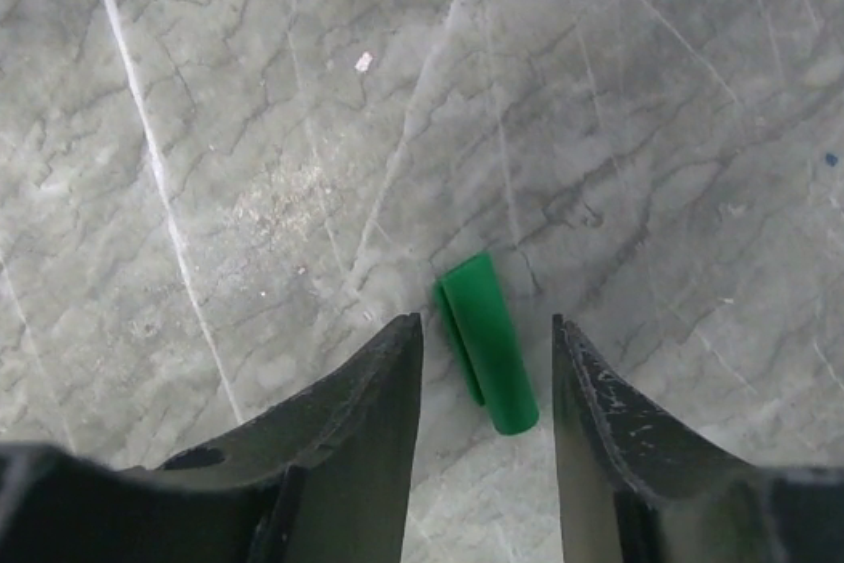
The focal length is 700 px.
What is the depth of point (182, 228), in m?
0.154
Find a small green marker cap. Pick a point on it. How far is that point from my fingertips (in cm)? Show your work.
Where the fingertips would meet: at (488, 332), depth ≈ 14.9 cm
Small green marker cap: at (469, 294), depth ≈ 15.3 cm
Ahead = object depth - fingertip depth = 15.3 - 14.9 = 0.4 cm
Right of the fingertips ≈ -0.4 cm
Down from the fingertips ≈ -0.8 cm
Straight-line distance = sqrt(ahead^2 + right^2 + down^2) = sqrt(0.4^2 + (-0.4)^2 + (-0.8)^2) = 1.0 cm
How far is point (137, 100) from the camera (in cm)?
14.7
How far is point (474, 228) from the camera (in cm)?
15.7
